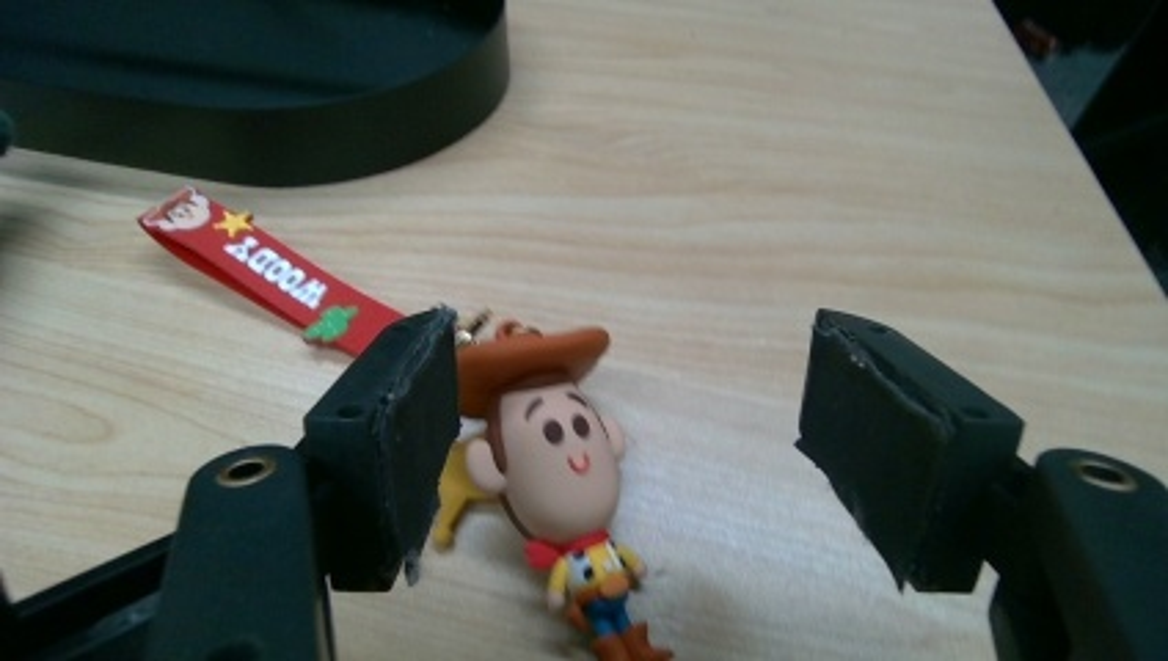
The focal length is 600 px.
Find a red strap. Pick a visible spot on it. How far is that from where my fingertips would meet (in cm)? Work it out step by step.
Where the fingertips would meet: pixel (630, 365), depth ~ 11.2 cm
Red strap: pixel (213, 238), depth ~ 16.8 cm
Ahead = object depth - fingertip depth = 16.8 - 11.2 = 5.6 cm
Right of the fingertips ~ -11.3 cm
Down from the fingertips ~ -3.3 cm
Total distance = sqrt(ahead**2 + right**2 + down**2) = sqrt(5.6**2 + (-11.3)**2 + (-3.3)**2) = 13.0 cm
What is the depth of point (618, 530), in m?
0.131
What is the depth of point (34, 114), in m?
0.200
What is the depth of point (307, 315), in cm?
16.1
